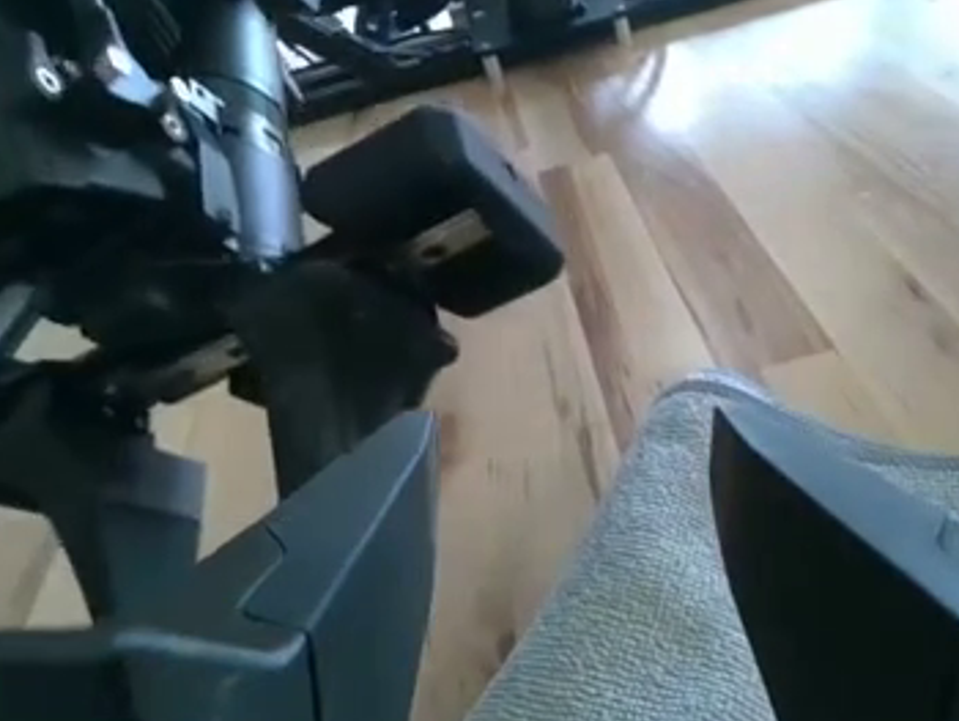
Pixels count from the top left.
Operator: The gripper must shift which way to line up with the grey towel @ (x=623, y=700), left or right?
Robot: right
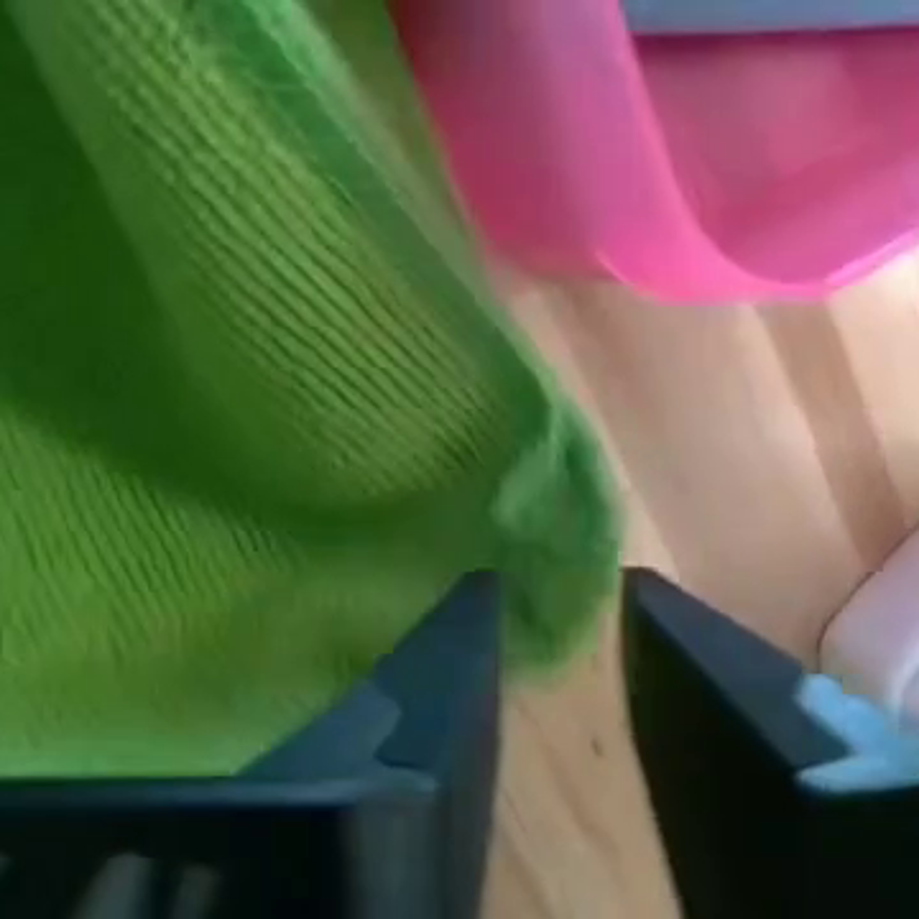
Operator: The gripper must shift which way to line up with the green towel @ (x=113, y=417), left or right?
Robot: left
